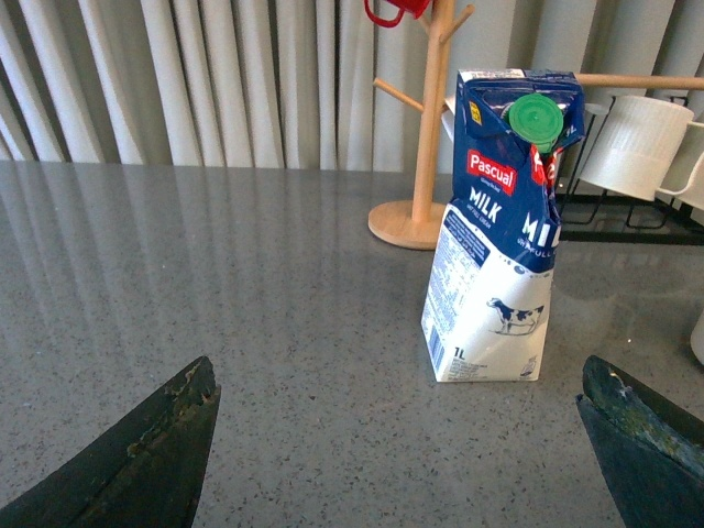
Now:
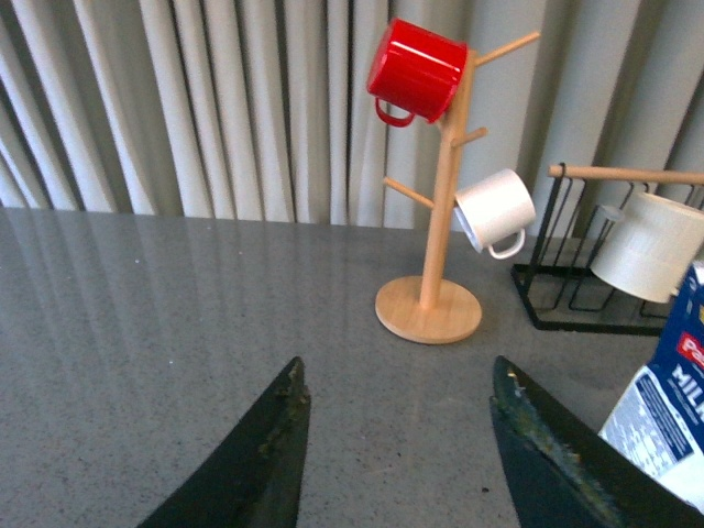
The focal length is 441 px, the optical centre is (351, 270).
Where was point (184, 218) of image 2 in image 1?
[173, 166]
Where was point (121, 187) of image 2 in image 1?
[108, 136]
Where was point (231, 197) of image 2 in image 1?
[220, 143]
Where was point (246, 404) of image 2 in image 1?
[241, 295]
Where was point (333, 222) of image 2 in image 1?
[323, 167]
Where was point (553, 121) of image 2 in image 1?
[536, 54]
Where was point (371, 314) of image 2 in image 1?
[363, 230]
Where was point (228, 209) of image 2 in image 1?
[217, 156]
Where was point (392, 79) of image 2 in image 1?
out of view
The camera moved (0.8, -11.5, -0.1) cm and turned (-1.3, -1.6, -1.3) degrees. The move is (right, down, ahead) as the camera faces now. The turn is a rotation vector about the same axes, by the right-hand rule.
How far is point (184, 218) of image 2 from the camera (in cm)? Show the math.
In image 1: (173, 166)
Lens distortion: small
Without the rotation = (173, 166) rotated by (1.3, 1.6, 1.3) degrees = (189, 153)
Shift in y = 153 - 218 = -65 px
Pixels from centre = 153 - 270 = -117 px
Depth = (focal length × move down - pixels from centre × move ahead) / shift = (441 × (-11.5) - (-117) × (-0.1)) / (-65) = (-5071.5 - 11.7) / (-65) = -5083.2 / (-65) = 78.2 cm
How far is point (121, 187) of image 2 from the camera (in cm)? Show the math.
In image 1: (108, 136)
Lens distortion: small
Without the rotation = (108, 136) rotated by (1.3, 1.6, 1.3) degrees = (125, 122)
Shift in y = 122 - 187 = -65 px
Pixels from centre = 122 - 270 = -148 px
Depth = (focal length × move down - pixels from centre × move ahead) / shift = (441 × (-11.5) - (-148) × (-0.1)) / (-65) = (-5071.5 - 14.8) / (-65) = -5086.3 / (-65) = 78.3 cm
